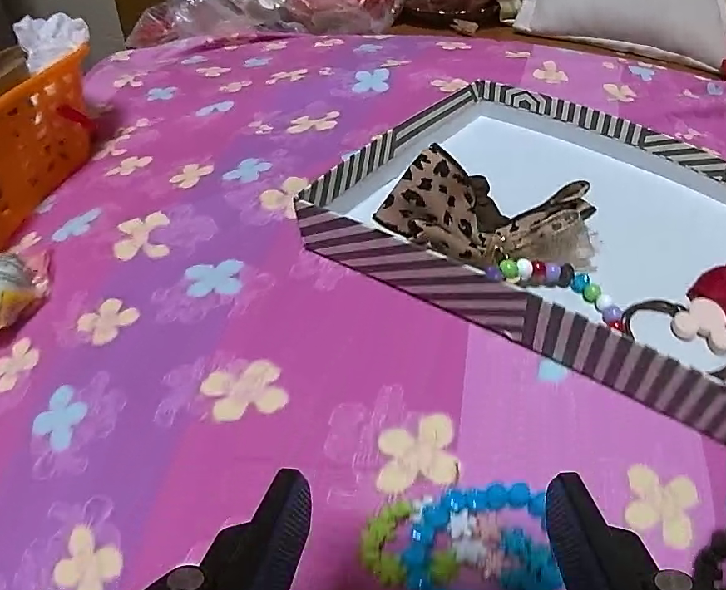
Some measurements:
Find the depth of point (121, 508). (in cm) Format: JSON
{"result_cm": 19.9}
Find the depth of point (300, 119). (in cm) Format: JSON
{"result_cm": 46.1}
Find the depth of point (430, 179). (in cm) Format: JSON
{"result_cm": 23.6}
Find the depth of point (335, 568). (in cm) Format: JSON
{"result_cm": 17.4}
